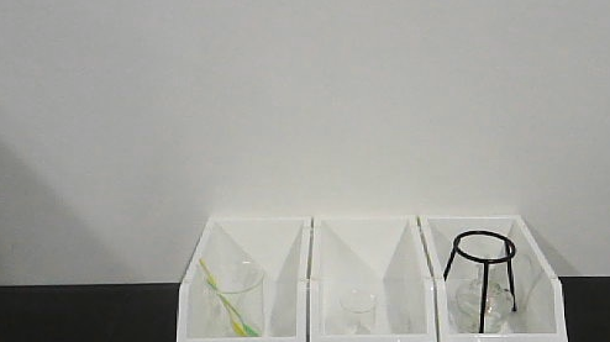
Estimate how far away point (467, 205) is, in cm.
91.0
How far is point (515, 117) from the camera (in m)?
0.86
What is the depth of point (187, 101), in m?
0.84
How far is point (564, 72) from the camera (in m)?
0.84
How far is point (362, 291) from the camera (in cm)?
93.1
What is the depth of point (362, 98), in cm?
84.4
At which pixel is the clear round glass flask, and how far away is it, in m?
(498, 310), 0.875 m
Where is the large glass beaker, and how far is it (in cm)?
(231, 289), 92.8 cm
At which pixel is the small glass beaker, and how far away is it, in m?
(358, 308), 0.879 m
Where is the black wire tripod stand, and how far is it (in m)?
(456, 250), 0.918 m
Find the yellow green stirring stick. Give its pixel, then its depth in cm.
(241, 329), 83.0 cm
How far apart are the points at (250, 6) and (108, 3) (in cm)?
18.3
